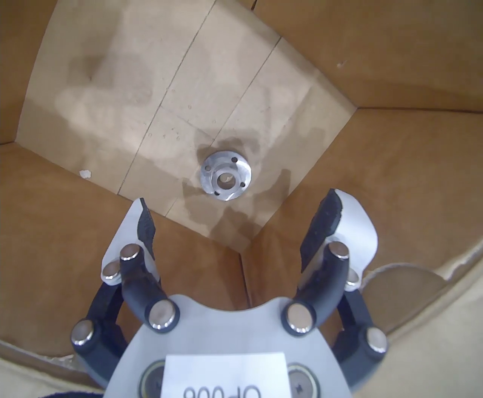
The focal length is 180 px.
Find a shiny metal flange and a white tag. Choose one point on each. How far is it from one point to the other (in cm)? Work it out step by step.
Shiny metal flange: pixel (225, 176), depth ≈ 19.8 cm
White tag: pixel (250, 375), depth ≈ 4.4 cm
Difference in the image plane ≈ 6.6 cm
Depth difference = 19.8 - 4.4 = 15.4 cm
Total distance = sqrt(difference in the image plane^2 + depth difference^2) = sqrt(6.6^2 + 15.4^2) = 16.8 cm
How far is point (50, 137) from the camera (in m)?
0.170
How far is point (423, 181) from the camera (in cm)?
9.9
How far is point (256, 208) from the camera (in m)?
0.218
